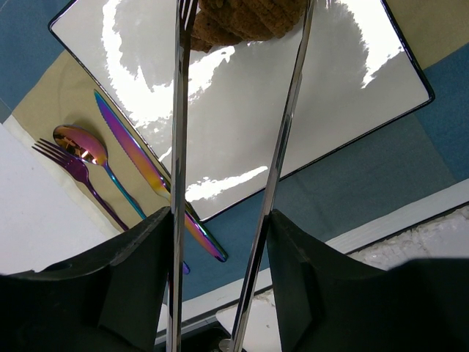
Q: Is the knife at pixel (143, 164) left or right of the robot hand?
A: left
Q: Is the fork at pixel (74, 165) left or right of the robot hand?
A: left
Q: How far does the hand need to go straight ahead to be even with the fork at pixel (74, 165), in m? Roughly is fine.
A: 0.13
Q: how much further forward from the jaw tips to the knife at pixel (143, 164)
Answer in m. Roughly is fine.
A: 0.11
